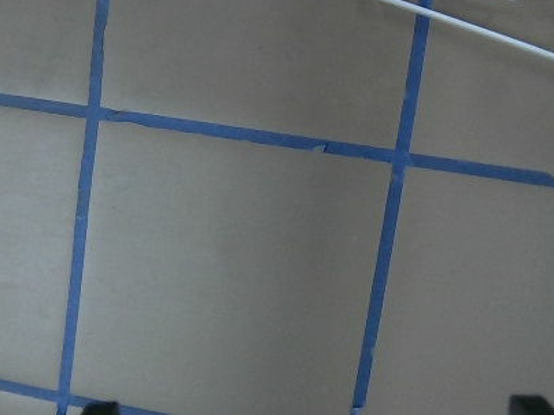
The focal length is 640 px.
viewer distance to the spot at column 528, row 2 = 44 cm
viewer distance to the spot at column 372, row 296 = 49 cm
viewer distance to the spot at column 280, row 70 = 47 cm
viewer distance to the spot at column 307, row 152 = 48 cm
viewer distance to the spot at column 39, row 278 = 52 cm
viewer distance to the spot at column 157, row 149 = 49 cm
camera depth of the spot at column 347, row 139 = 47 cm
